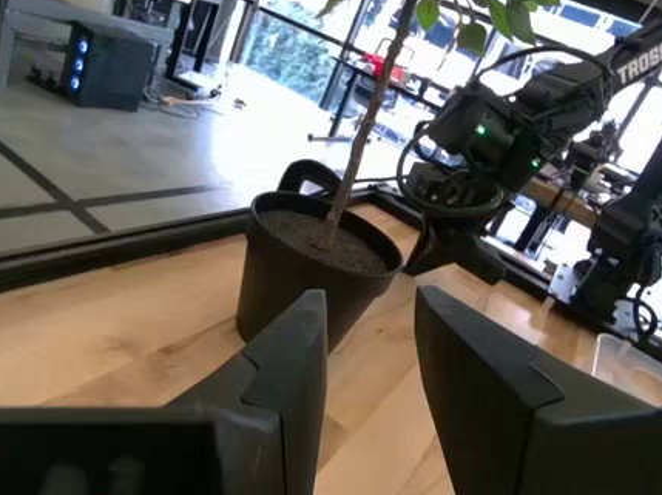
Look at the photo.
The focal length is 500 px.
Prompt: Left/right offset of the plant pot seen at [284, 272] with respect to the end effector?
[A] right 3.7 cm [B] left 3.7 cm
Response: B

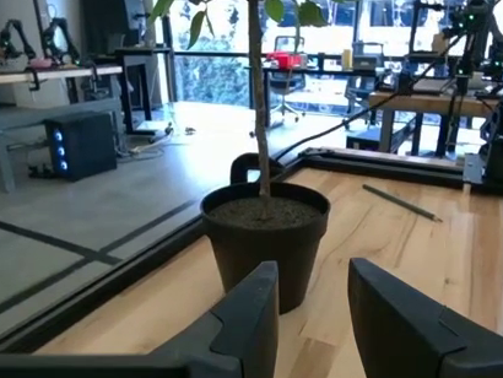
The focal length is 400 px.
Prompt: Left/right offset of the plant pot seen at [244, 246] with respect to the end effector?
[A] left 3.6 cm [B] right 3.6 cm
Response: A

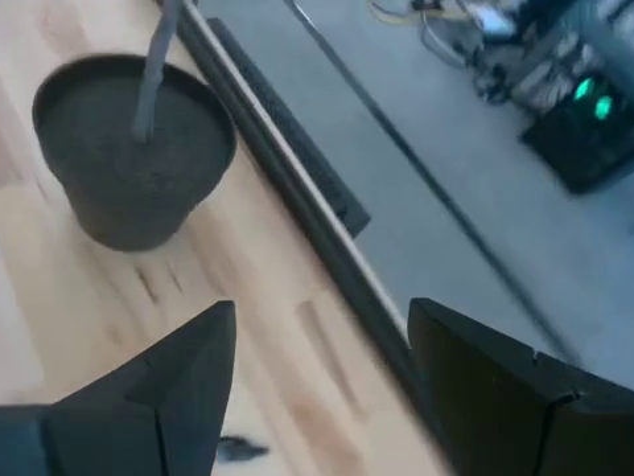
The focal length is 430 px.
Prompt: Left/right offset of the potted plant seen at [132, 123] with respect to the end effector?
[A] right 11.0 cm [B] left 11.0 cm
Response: B

